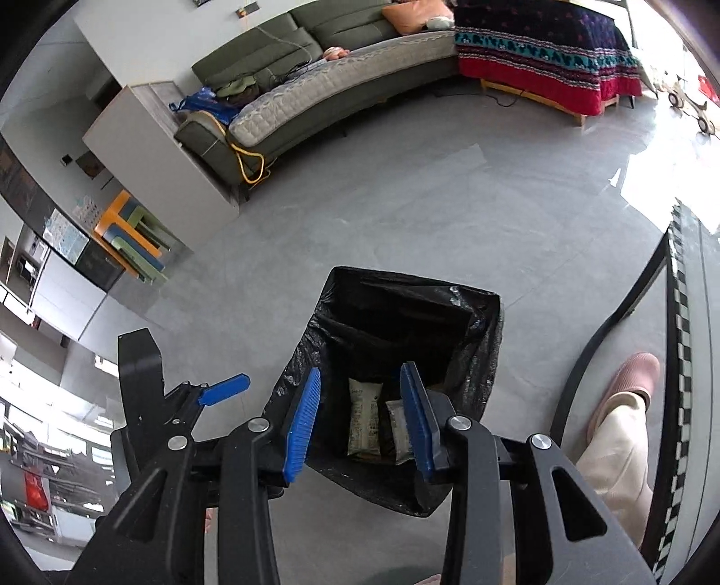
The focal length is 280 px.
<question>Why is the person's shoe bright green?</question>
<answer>It's pink, not green.</answer>
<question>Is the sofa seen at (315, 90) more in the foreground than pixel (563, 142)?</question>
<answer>No.</answer>
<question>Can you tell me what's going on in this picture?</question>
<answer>A gripper with blue-tipped jaws hovers over a black-lined bin with a couple of packets inside, in a room with a grey floor, a sofa and a cloth-covered table, while someone's leg shows at the right.</answer>
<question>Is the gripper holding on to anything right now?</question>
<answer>No, its blue-tipped jaws are open with nothing held between them.</answer>
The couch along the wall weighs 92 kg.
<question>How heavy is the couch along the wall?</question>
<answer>The couch weighs 92 kg.</answer>
